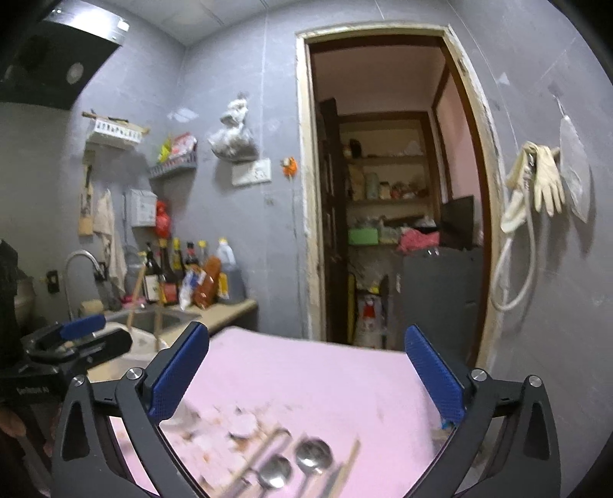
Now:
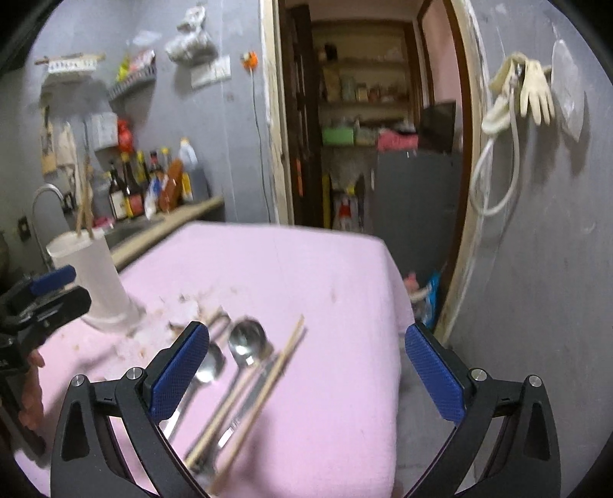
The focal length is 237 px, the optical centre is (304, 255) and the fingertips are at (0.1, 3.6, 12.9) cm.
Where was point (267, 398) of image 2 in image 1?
out of view
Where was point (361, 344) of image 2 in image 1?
[407, 453]
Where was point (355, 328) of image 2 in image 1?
[401, 441]
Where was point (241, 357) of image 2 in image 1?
[308, 468]
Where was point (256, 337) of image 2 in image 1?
[322, 454]
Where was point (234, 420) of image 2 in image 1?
out of view
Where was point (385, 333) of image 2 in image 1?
[424, 443]
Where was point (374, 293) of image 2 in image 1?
[414, 411]
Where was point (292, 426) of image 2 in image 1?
out of view
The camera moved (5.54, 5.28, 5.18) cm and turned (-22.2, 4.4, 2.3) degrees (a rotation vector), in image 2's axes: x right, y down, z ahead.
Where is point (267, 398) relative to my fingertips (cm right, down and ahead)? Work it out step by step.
Same point in image 1: out of view, so can't triangulate
Depth by eye: about 16.9 cm
Right of the camera: about -3.1 cm
Down from the camera: about 11.9 cm
From the fingertips = (right, down, depth) - fingertips = (-3.1, 11.9, 16.9) - (0.1, 3.6, 12.9) = (-3.2, 8.3, 4.0) cm
Between the fingers? no
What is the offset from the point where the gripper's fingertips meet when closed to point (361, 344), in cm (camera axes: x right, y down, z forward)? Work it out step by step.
Same point in image 1: (407, 453)
Lens distortion: too large to triangulate
Depth by eye: about 21.6 cm
Right of the camera: about 5.6 cm
Down from the camera: about 8.7 cm
From the fingertips = (right, down, depth) - fingertips = (5.6, 8.7, 21.6) - (0.1, 3.6, 12.9) = (5.5, 5.1, 8.7) cm
Between the fingers? no
